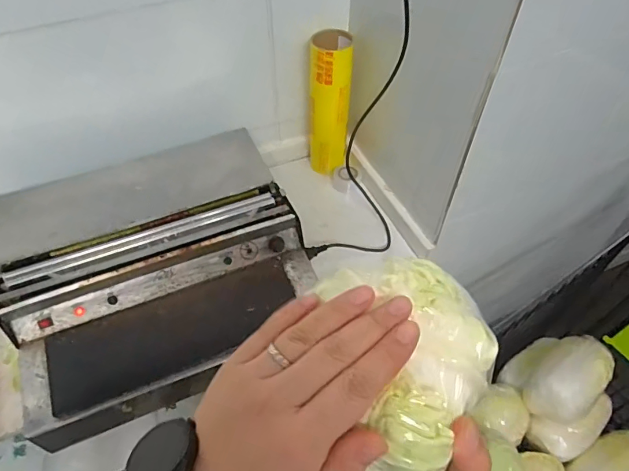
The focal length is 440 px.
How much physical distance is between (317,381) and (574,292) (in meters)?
1.037

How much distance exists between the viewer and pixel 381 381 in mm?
232

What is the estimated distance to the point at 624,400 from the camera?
103.2cm

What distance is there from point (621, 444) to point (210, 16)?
4.033 feet

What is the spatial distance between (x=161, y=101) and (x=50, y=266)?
17.41 inches

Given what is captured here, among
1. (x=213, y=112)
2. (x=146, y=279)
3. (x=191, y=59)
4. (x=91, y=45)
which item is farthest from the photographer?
(x=213, y=112)

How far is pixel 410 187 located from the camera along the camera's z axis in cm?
96.3

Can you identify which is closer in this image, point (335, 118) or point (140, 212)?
point (140, 212)

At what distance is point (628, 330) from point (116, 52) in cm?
120.9

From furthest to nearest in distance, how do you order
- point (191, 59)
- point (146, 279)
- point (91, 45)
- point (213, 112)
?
1. point (213, 112)
2. point (191, 59)
3. point (91, 45)
4. point (146, 279)

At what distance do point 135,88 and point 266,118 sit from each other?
287 millimetres

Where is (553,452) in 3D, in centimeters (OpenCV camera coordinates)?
(51.2, 46.7, 97.2)

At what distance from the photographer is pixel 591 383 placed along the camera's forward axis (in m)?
0.938

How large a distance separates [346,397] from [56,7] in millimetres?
808

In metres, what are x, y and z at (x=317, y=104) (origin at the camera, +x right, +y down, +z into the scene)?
(0.005, -0.271, 0.907)

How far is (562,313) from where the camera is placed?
1.092 metres

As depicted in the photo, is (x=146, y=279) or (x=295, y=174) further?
(x=295, y=174)

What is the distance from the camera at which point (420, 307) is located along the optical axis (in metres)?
0.265

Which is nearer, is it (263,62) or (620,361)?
(263,62)

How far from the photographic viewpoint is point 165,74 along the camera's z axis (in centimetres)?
90.0

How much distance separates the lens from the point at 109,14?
0.763m

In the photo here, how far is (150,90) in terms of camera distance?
915mm

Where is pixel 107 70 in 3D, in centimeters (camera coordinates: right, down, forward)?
(-40.7, -32.6, 83.8)
